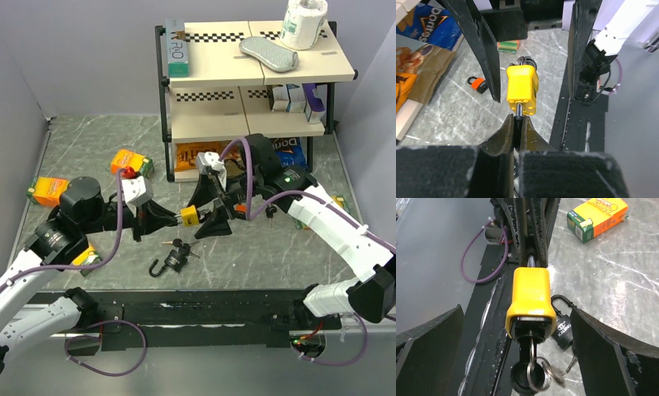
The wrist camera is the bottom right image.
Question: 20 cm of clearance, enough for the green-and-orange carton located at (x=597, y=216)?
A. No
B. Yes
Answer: B. Yes

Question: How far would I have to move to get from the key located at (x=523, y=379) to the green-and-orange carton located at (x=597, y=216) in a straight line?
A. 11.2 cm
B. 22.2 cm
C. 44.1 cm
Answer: C. 44.1 cm

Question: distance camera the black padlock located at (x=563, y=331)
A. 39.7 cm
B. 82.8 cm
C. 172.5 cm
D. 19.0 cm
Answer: A. 39.7 cm

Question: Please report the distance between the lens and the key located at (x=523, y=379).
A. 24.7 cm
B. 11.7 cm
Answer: B. 11.7 cm

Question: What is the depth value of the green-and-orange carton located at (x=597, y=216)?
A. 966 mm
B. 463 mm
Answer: B. 463 mm

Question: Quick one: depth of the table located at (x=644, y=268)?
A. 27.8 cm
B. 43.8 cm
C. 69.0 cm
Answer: B. 43.8 cm

